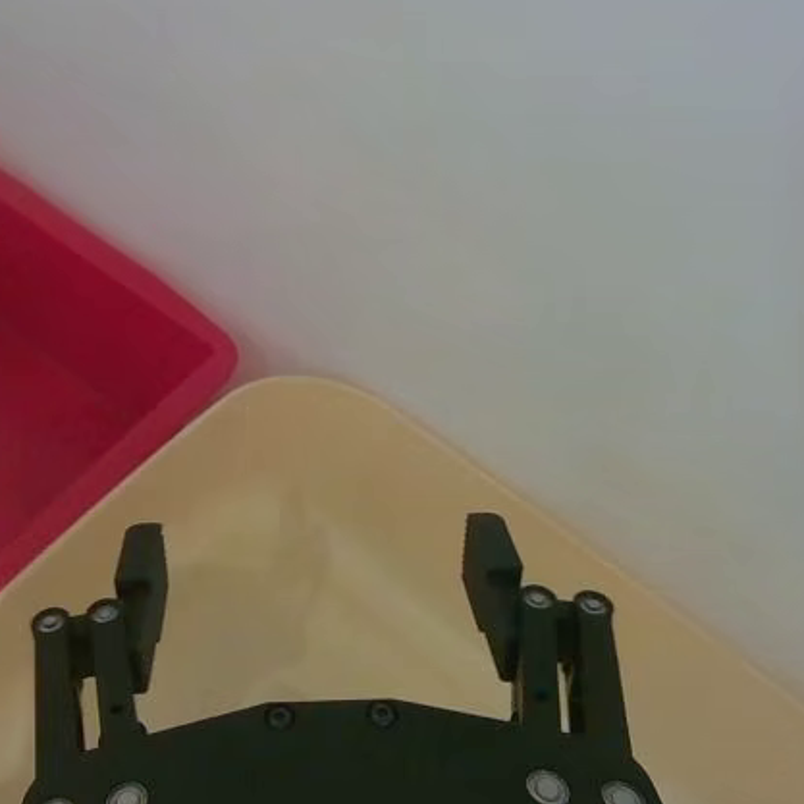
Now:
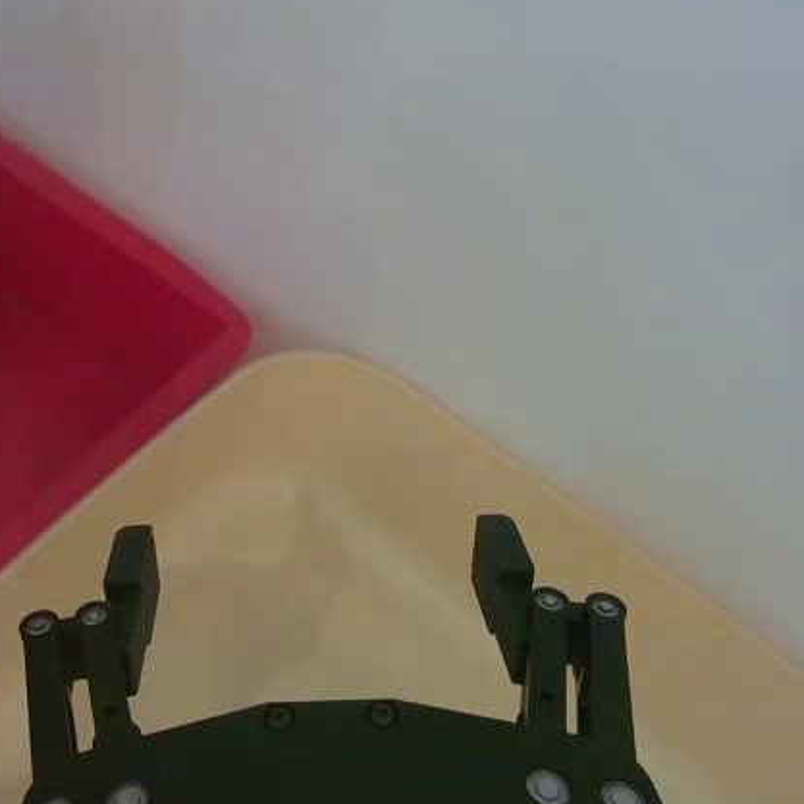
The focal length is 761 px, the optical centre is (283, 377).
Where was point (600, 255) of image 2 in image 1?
[579, 283]
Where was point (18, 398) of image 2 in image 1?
[7, 422]
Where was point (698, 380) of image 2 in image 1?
[676, 405]
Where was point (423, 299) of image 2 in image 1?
[407, 325]
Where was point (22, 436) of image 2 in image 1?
[11, 461]
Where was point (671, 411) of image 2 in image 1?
[650, 435]
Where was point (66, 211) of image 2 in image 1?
[55, 237]
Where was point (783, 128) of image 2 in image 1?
[752, 163]
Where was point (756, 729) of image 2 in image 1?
[737, 746]
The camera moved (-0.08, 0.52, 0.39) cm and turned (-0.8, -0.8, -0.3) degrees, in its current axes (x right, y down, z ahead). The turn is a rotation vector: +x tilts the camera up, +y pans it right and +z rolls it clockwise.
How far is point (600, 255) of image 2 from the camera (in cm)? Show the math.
In image 1: (579, 283)
Lens distortion: small
With the camera's turn undone = (579, 283) rotated by (0.8, 0.8, 0.3) degrees = (592, 273)
Parallax in y = 273 - 255 = 18 px
Pixels from centre = 273 - 377 = -104 px
Depth = (focal length * move down - pixels from centre * move ahead) / parallax = (761 * 0.52 - (-104) * 0.39) / 18 = (395.72 - (-40.56)) / 18 = 436.28 / 18 = 24.2 cm
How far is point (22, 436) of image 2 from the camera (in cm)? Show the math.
In image 1: (11, 461)
Lens distortion: small
With the camera's turn undone = (11, 461) rotated by (0.8, 0.8, 0.3) degrees = (23, 448)
Parallax in y = 448 - 436 = 12 px
Pixels from centre = 448 - 377 = 71 px
Depth = (focal length * move down - pixels from centre * move ahead) / parallax = (761 * 0.52 - 71 * 0.39) / 12 = (395.72 - 27.69) / 12 = 368.03 / 12 = 30.7 cm
